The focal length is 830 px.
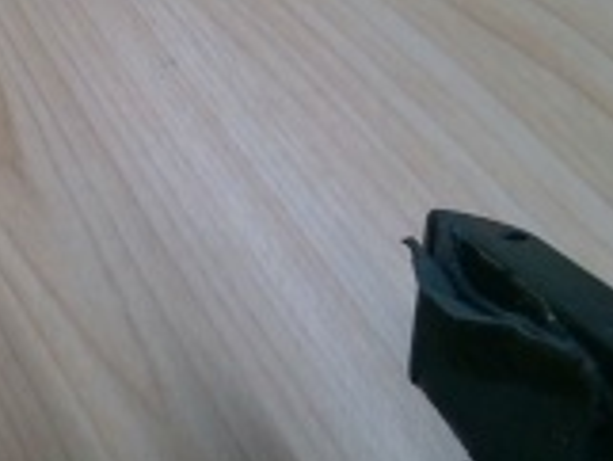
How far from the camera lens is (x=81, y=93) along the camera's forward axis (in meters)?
0.153

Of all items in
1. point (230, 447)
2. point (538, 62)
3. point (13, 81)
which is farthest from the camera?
point (538, 62)

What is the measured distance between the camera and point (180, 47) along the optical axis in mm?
165

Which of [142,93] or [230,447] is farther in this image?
[142,93]

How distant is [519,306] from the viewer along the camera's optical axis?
0.087 meters

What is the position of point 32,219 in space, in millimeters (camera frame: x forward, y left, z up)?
(137, 47, 2)

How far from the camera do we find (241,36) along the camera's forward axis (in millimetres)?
170

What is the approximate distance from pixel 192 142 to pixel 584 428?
0.094 metres

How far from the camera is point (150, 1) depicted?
0.559 ft

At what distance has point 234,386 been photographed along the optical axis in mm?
129

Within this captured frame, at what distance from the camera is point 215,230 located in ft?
0.472

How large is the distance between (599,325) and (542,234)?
3.23 inches

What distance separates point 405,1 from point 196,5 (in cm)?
4.5

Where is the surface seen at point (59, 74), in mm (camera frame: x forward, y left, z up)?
(155, 48, 31)

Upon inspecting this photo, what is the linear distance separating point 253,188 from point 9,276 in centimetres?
4.6

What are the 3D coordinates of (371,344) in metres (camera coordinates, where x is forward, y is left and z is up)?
(0.139, -0.009, -0.018)

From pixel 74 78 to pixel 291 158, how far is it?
0.045m

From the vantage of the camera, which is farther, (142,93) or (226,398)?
(142,93)

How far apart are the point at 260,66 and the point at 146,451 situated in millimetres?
81

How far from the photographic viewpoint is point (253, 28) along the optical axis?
17.2cm

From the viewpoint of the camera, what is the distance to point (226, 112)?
0.159 m

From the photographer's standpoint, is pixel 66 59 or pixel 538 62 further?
pixel 538 62

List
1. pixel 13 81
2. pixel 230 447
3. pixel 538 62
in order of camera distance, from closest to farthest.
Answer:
pixel 230 447
pixel 13 81
pixel 538 62
